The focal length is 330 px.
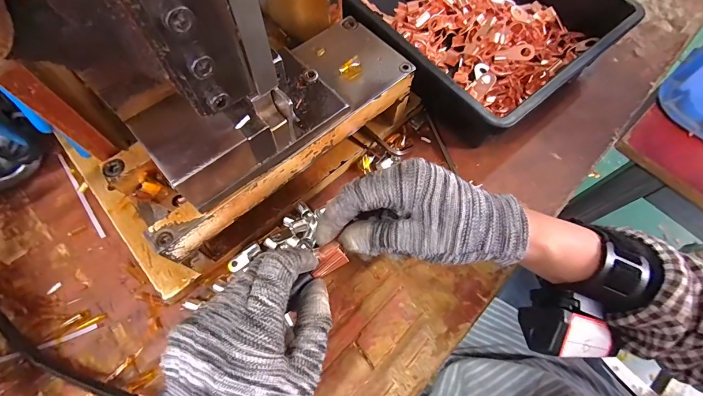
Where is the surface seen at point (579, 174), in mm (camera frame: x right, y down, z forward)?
(233, -25, 334)

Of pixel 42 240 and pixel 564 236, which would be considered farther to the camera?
pixel 42 240

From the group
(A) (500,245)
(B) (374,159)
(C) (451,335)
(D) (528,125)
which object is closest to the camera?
(A) (500,245)

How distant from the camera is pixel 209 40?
0.407ft

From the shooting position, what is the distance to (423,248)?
207mm

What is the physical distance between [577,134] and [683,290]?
0.663 ft

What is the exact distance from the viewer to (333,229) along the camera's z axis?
221 mm

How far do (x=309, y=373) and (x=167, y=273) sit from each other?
0.16 metres

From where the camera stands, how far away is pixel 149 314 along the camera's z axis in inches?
10.52

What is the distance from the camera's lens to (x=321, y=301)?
0.647 feet

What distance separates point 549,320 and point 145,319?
305 millimetres

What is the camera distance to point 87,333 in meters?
0.26

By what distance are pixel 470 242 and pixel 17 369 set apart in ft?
1.16

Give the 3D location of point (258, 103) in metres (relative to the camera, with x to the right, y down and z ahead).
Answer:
(-0.058, -0.060, 0.205)

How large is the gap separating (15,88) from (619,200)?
1.912 ft

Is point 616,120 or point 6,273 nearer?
point 6,273

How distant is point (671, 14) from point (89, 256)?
0.75m

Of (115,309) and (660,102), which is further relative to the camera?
(660,102)

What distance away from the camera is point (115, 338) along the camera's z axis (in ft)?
0.86

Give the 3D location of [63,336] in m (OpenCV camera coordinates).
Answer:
(-0.230, 0.110, 0.261)

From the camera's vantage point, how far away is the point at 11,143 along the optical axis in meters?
0.28

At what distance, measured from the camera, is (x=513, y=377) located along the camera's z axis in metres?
0.36

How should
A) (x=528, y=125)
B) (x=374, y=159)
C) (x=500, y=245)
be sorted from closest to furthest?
(x=500, y=245) < (x=374, y=159) < (x=528, y=125)
